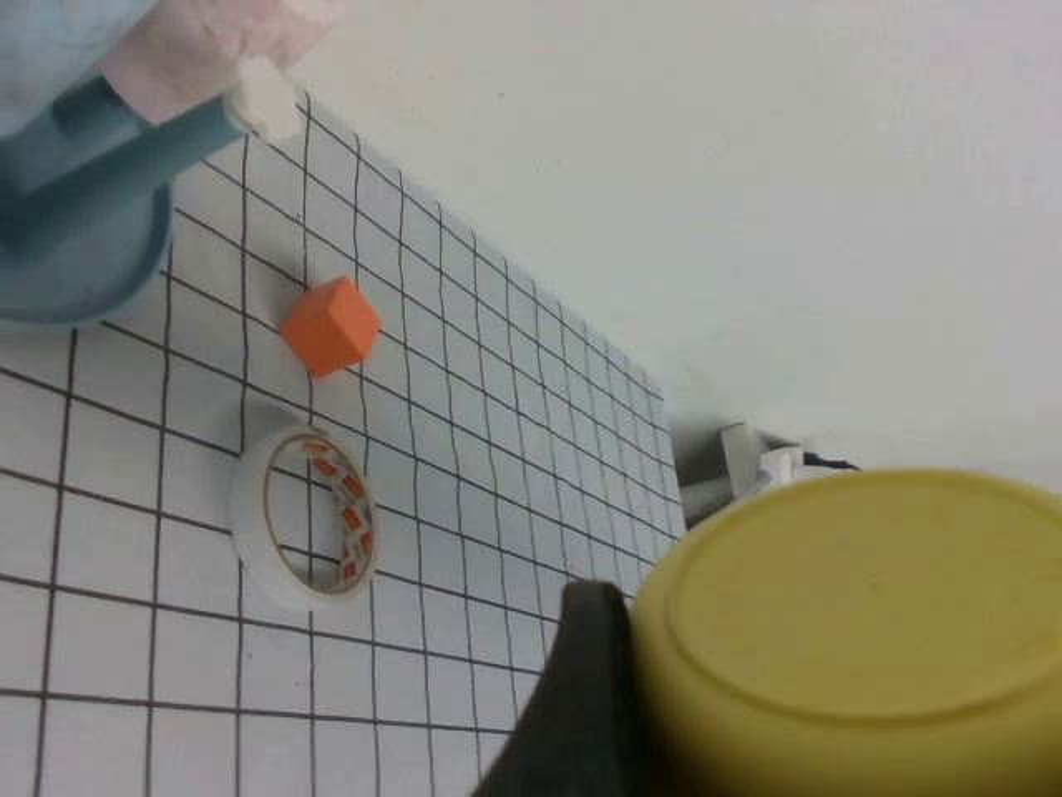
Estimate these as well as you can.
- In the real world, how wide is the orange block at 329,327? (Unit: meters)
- Around 0.047 meters
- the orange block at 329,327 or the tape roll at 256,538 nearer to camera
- The tape roll
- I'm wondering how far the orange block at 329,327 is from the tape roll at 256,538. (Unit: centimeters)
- Around 12.7 centimeters
